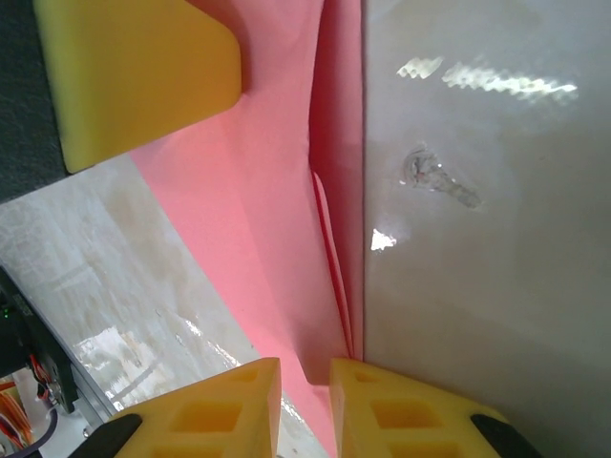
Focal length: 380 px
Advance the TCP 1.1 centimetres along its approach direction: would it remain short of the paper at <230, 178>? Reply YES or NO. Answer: YES.
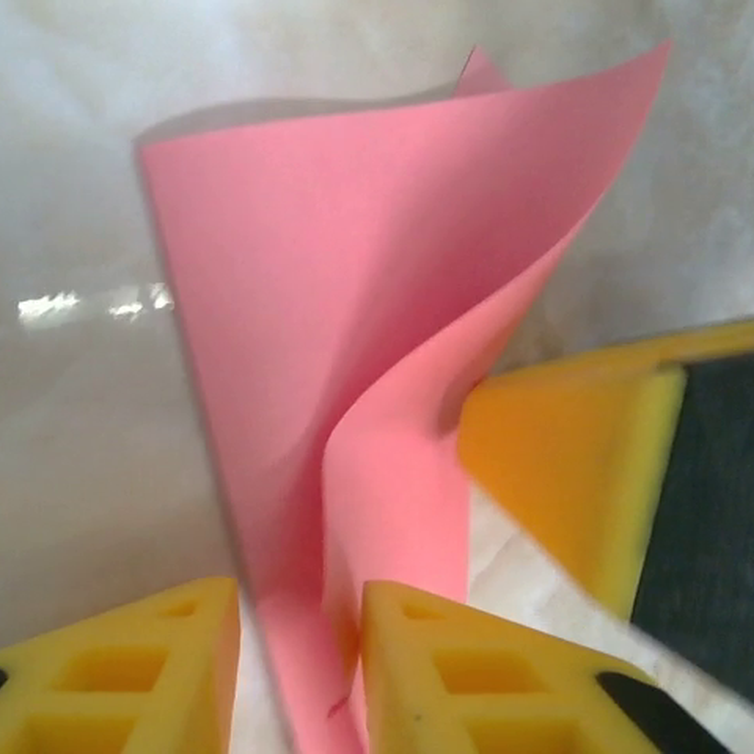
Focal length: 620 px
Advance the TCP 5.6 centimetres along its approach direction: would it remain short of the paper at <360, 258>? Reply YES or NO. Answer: NO.
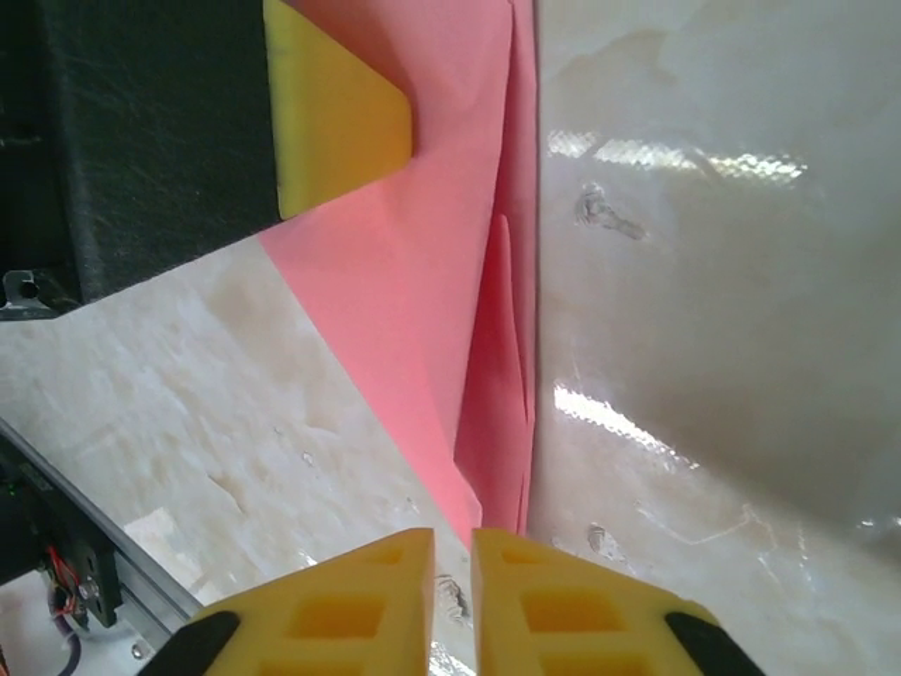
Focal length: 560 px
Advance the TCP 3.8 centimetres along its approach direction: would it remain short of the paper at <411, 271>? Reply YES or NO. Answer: YES.
